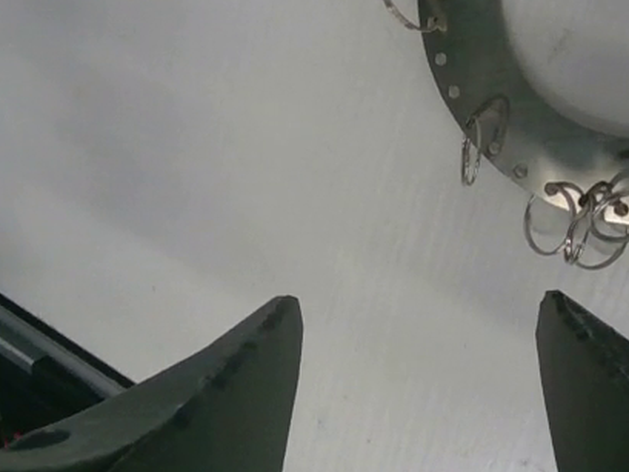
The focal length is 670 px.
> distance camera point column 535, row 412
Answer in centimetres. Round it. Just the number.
23
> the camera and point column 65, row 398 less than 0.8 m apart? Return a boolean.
True
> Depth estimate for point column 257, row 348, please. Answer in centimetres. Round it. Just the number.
11
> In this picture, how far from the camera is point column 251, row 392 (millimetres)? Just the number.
108
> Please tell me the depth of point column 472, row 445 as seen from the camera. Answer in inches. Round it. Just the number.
10
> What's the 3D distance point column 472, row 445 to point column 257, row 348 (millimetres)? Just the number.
172
